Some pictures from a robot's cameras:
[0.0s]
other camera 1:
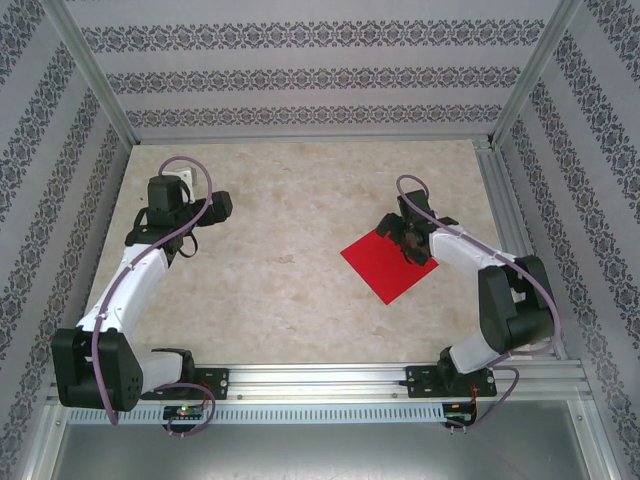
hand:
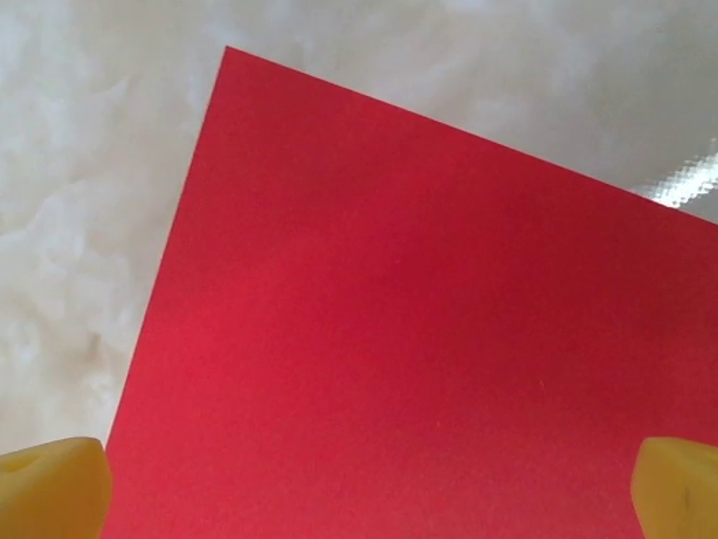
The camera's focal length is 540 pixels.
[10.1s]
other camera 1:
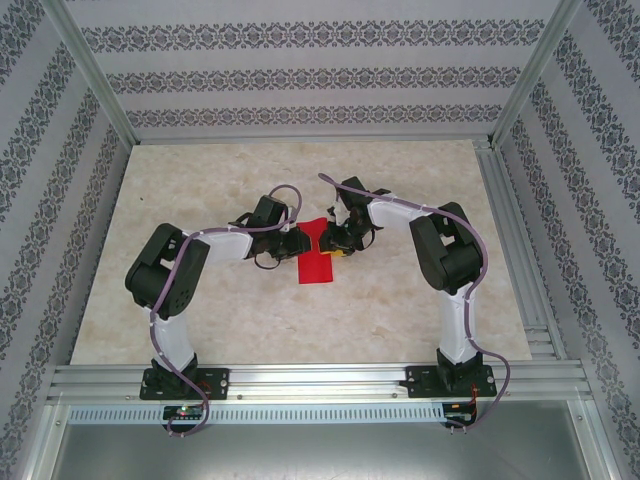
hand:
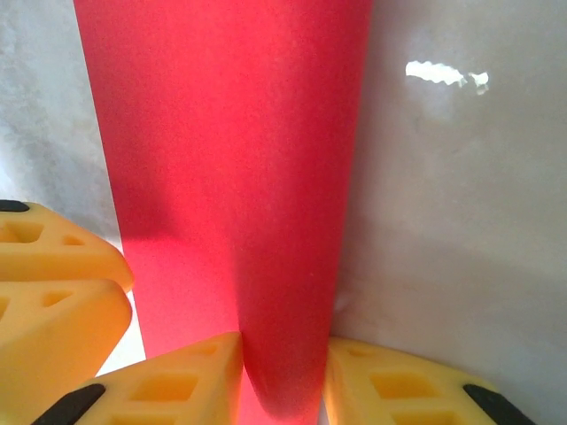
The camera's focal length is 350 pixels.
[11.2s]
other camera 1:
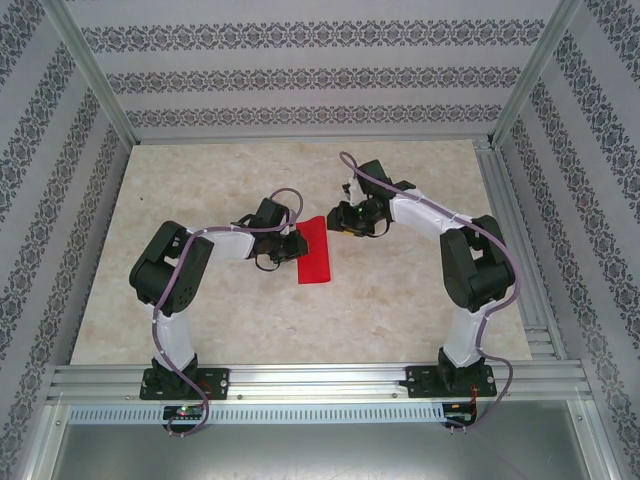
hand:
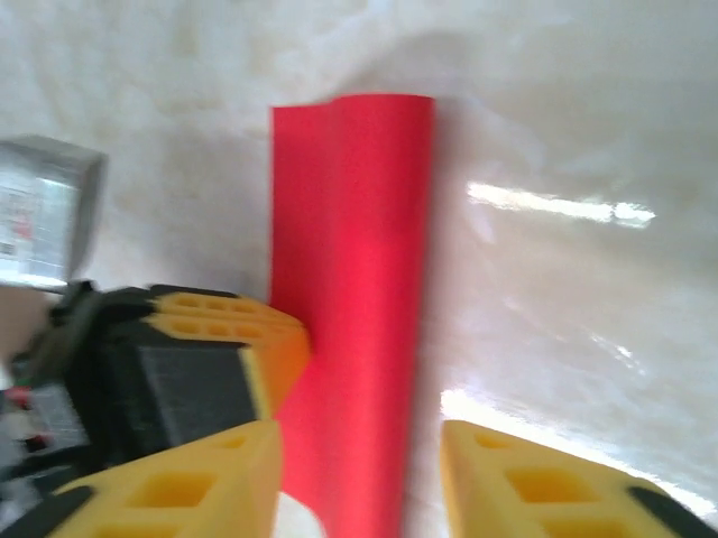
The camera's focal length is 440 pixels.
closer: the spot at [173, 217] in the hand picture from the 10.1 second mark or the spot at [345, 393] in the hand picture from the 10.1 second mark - the spot at [345, 393] in the hand picture from the 10.1 second mark
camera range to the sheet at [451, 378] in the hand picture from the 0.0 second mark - 13.1 cm
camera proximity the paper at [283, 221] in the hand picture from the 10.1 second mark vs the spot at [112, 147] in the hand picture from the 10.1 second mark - the paper at [283, 221] in the hand picture from the 10.1 second mark
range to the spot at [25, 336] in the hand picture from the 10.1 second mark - 6.8 cm
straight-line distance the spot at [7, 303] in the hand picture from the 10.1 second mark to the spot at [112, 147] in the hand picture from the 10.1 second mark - 5.0 cm
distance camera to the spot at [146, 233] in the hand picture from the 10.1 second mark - 10.9 cm
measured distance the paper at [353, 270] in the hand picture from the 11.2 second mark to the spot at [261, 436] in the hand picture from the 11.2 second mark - 7.1 cm
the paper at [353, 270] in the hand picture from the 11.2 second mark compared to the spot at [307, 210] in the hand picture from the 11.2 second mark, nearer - the paper at [353, 270] in the hand picture from the 11.2 second mark
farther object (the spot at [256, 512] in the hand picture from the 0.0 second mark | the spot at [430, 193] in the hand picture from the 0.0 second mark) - the spot at [256, 512] in the hand picture from the 0.0 second mark
